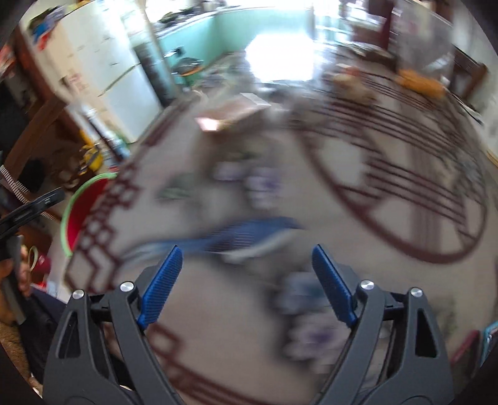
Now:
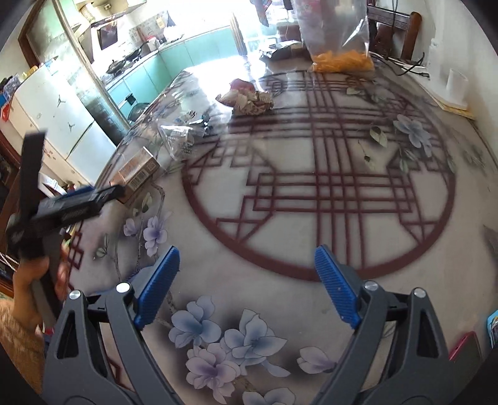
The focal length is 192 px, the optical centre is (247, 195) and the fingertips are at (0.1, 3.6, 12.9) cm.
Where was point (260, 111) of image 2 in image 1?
[368, 103]
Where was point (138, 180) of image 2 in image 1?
[244, 124]
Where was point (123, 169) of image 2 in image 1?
[219, 108]
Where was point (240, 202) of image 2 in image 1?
[361, 176]
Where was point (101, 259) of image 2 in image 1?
[174, 202]
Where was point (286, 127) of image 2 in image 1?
[386, 126]
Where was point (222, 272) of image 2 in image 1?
[346, 236]
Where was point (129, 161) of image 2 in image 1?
[226, 102]
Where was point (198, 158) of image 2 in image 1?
[312, 124]
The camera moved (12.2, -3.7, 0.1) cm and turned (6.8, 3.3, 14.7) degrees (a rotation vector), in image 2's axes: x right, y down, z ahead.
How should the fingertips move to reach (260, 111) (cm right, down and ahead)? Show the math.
In image 1: (368, 103)
Lens distortion: too large to triangulate
Estimated depth ≈ 27.4 cm
Right of the camera ≈ 1.9 cm
Down from the camera ≈ -12.9 cm
From the fingertips = (right, down, depth) - fingertips = (1.9, -12.9, 27.4) - (0.1, 3.6, 12.9) = (1.8, -16.5, 14.5) cm
Between the fingers? no
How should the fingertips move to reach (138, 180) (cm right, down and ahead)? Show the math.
In image 1: (244, 124)
Lens distortion: too large to triangulate
Estimated depth ≈ 25.9 cm
Right of the camera ≈ -16.6 cm
Down from the camera ≈ -2.2 cm
From the fingertips = (right, down, depth) - fingertips = (-16.6, -2.2, 25.9) - (0.1, 3.6, 12.9) = (-16.7, -5.8, 13.0) cm
Between the fingers? no
